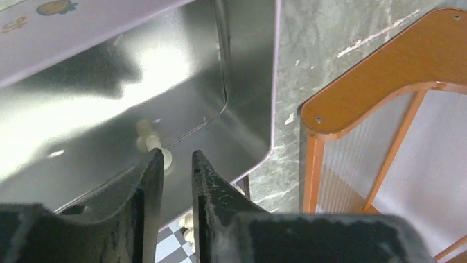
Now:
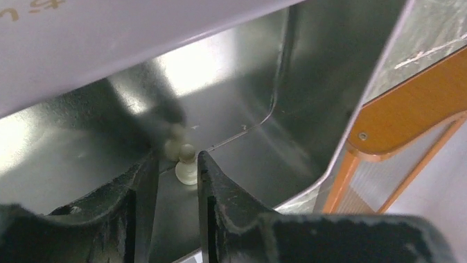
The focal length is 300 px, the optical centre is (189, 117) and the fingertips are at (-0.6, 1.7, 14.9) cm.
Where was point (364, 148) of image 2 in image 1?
[321, 129]
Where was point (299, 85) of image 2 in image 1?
[242, 77]
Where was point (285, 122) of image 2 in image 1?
[239, 111]
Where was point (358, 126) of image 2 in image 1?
[313, 111]
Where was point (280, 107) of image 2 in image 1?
[232, 99]
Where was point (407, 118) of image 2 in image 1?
[355, 99]
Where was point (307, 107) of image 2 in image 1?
[256, 96]
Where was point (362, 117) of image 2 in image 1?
[315, 103]
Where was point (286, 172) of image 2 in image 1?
[241, 153]
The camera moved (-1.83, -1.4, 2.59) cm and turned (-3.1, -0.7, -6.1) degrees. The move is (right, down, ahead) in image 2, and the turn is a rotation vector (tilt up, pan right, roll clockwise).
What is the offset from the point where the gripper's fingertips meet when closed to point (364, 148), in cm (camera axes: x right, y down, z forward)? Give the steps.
Match in image 1: (321, 129)
Lens distortion: small
With the camera's turn undone = (321, 129) rotated by (3.1, 0.7, 6.1) degrees = (324, 127)
Disparity in x = 324 - 364 = -40 px
Pixels from centre = 324 - 189 = 135 px
Depth = (focal length * move right - pixels from centre * move ahead) / disparity = (300 * (-1.83) - 135 * 2.59) / (-40) = (-549 - 349.65) / (-40) = -898.65 / (-40) = 22.5 cm
Right of the camera ≈ 13.3 cm
Down from the camera ≈ 2.3 cm
Offset = (right, down, depth) - fingertips = (13.3, 2.3, 22.5) - (-0.6, 1.7, 14.9) = (13.9, 0.6, 7.6) cm
Between the fingers? no
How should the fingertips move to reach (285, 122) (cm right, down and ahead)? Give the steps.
Match in image 1: (239, 111)
Lens distortion: small
With the camera's turn undone = (239, 111) rotated by (3.1, 0.7, 6.1) degrees = (244, 100)
Disparity in x = 244 - 285 = -41 px
Pixels from centre = 244 - 189 = 55 px
Depth = (focal length * move right - pixels from centre * move ahead) / disparity = (300 * (-1.83) - 55 * 2.59) / (-41) = (-549 - 142.45) / (-41) = -691.45 / (-41) = 16.9 cm
Right of the camera = (x - centre x) * depth / focal length = (285 - 189) * 16.9 / 300 = 5.4 cm
Down from the camera = (y - centre y) * depth / focal length = (122 - 117) * 16.9 / 300 = 0.3 cm
Offset = (right, down, depth) - fingertips = (5.4, 0.3, 16.9) - (-0.6, 1.7, 14.9) = (6.0, -1.4, 2.0) cm
Between the fingers? no
